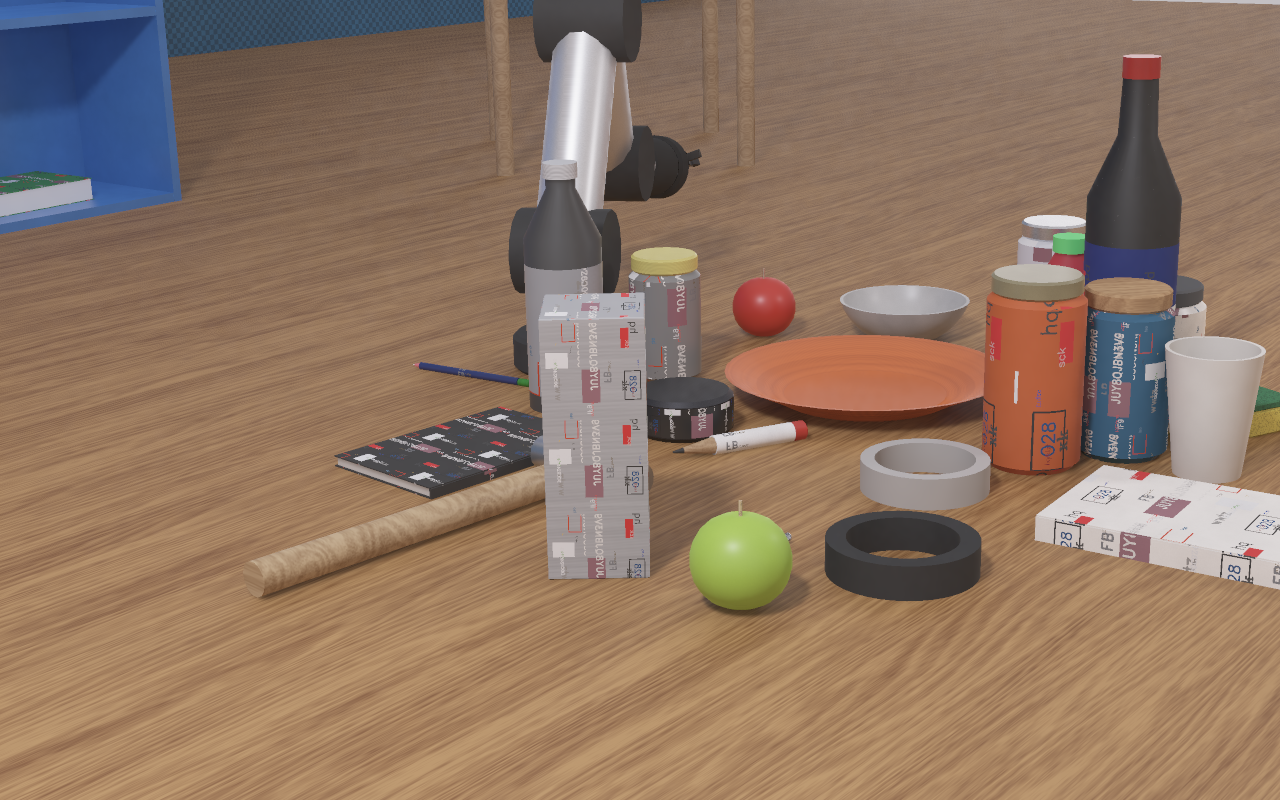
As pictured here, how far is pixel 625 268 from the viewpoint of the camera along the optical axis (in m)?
2.128

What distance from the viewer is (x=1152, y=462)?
1.406 m

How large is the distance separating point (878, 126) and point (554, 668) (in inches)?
90.37

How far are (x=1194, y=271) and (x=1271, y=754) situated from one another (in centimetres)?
118.6

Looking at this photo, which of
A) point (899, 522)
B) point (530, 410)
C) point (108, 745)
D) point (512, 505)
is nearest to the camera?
point (108, 745)

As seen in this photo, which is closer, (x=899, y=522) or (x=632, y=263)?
(x=899, y=522)

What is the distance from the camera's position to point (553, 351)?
45.52 inches

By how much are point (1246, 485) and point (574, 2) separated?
0.761 metres

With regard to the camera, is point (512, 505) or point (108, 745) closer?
point (108, 745)

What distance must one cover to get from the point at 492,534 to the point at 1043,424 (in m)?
0.427

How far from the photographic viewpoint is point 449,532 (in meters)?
1.293

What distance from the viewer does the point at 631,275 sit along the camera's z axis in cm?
164.0

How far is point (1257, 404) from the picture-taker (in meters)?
1.452

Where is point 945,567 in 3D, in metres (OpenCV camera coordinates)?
(0.196, 0.108, 1.152)

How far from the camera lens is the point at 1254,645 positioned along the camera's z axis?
3.536ft

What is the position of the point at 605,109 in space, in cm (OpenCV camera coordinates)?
(-3.3, -27.5, 169.5)

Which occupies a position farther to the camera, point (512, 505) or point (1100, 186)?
point (1100, 186)

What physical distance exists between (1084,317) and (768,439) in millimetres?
270

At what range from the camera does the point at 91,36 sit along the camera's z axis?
266.8cm

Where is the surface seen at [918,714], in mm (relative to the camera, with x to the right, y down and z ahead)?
(155, 176, 1001)

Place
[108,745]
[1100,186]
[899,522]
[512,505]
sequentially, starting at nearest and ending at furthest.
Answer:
[108,745] < [899,522] < [512,505] < [1100,186]

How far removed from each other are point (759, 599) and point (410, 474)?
0.372 metres

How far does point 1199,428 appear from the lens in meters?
1.343
